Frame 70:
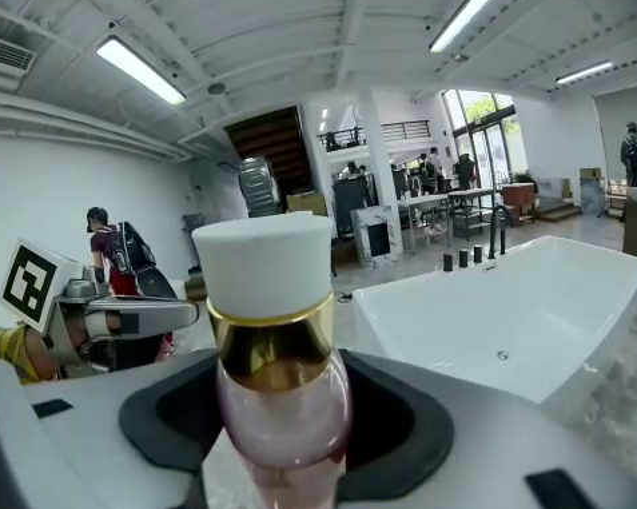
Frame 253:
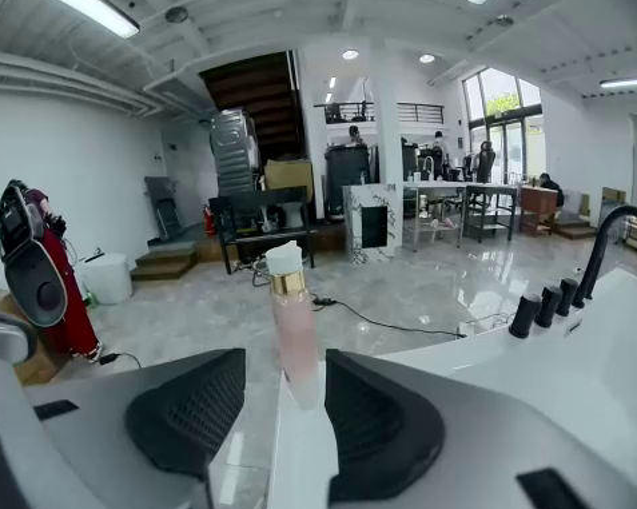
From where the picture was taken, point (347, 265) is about 6.9ft away.
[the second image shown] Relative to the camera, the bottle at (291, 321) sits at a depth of 0.7ft.
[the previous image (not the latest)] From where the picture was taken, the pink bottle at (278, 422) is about 0.2ft away.
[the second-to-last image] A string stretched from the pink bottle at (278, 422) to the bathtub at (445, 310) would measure 3.5ft.
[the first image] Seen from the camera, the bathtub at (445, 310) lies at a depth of 3.0ft.
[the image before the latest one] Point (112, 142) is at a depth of 5.4ft.
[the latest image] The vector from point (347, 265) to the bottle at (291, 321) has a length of 6.3ft.
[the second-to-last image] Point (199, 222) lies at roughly 12.1ft from the camera.
